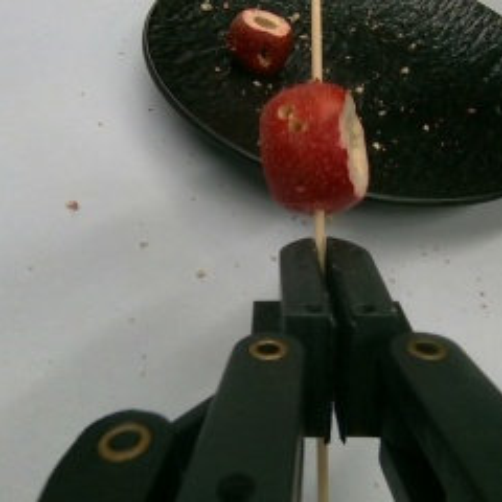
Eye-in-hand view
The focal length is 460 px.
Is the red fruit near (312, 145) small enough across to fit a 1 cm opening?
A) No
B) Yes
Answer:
A
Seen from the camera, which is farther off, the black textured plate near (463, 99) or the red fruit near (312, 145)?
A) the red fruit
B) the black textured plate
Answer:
B
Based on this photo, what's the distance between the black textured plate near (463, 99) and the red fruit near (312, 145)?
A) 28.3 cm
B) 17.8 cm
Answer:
B
